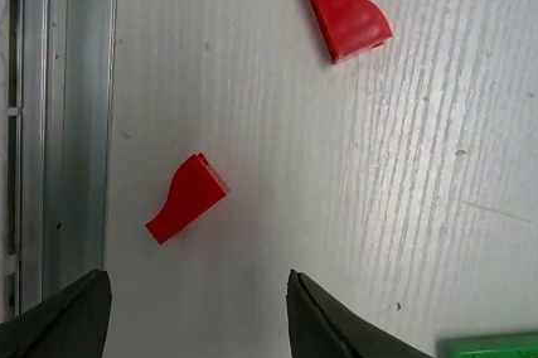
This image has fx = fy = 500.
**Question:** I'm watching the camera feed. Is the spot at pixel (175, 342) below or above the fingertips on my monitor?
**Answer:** In the image, the spot at pixel (175, 342) is below the fingertips.

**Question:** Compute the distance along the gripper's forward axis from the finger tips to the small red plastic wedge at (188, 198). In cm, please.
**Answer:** Looking down the gripper's axis, the fingertips are behind the small red plastic wedge at (188, 198) by 4.2 cm.

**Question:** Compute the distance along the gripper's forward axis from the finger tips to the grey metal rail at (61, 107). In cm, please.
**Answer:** Looking down the gripper's axis, the fingertips are behind the grey metal rail at (61, 107) by 8.0 cm.

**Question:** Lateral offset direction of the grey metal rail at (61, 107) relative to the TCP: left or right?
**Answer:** Relative to the gripper, the grey metal rail at (61, 107) is on the left.

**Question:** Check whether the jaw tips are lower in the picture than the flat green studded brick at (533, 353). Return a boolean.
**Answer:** False.

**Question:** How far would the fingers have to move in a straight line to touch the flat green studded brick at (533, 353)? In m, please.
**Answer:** From the end effector fingertips to the flat green studded brick at (533, 353) it is 0.132 m.

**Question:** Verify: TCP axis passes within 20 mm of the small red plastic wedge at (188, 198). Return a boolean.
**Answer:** True

